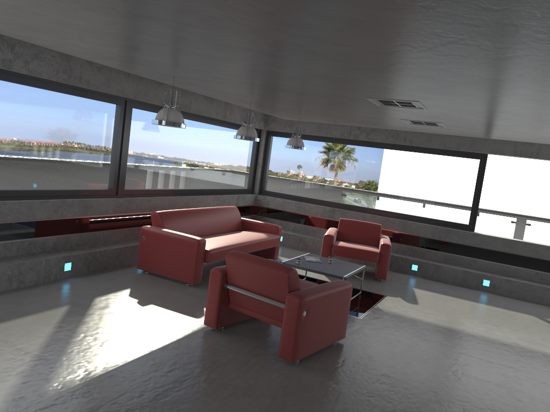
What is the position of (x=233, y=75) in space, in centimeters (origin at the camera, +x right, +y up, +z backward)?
(-42, 131, -476)

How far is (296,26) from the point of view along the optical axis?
2700mm

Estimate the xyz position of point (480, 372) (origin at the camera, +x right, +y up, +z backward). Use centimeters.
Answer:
(209, -169, -484)

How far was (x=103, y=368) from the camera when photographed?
390 cm

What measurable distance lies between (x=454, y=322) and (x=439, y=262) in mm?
2876

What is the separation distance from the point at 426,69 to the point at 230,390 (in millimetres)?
2862

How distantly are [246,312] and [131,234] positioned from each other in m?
3.33

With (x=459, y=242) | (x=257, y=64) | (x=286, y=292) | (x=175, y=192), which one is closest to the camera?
(x=257, y=64)

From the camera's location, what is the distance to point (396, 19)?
2.35m

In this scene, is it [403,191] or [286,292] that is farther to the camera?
[403,191]

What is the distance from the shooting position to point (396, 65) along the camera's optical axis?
3.35m

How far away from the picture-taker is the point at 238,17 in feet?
8.80

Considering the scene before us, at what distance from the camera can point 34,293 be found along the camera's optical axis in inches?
213

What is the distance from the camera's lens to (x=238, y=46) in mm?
3438

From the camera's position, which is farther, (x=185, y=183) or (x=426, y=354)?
(x=185, y=183)

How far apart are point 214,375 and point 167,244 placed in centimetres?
286

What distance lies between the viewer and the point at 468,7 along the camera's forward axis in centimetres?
206

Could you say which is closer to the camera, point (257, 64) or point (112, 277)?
point (257, 64)

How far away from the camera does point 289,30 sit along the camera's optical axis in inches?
111

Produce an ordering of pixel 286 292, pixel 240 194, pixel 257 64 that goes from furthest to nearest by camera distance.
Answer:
pixel 240 194 → pixel 286 292 → pixel 257 64

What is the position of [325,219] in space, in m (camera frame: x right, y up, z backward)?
(1.09, -0.29, -10.25)

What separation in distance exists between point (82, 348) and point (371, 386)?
257cm

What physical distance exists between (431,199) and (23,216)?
23.5ft
